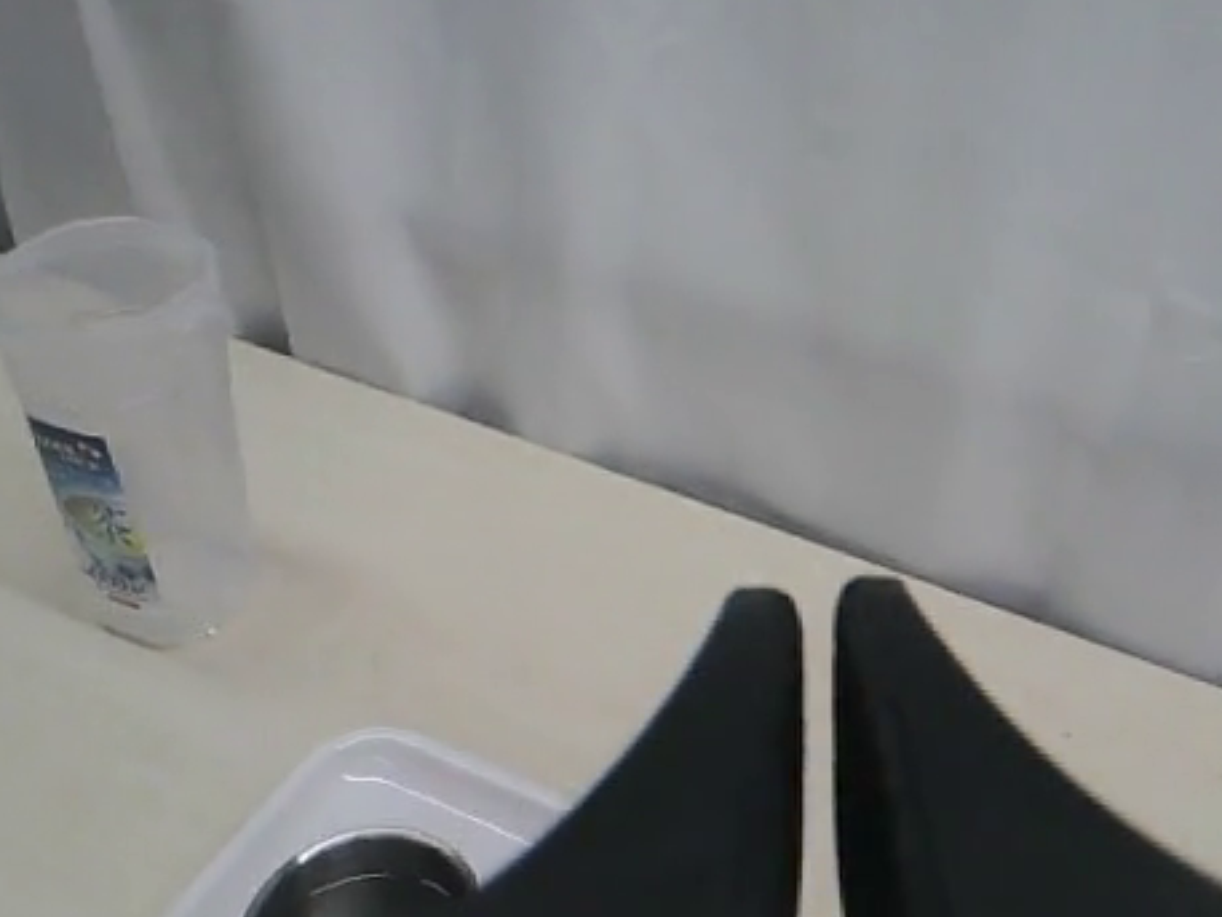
how long the cup near column 105, row 386 in real life
(Unit: m)

0.184 m.

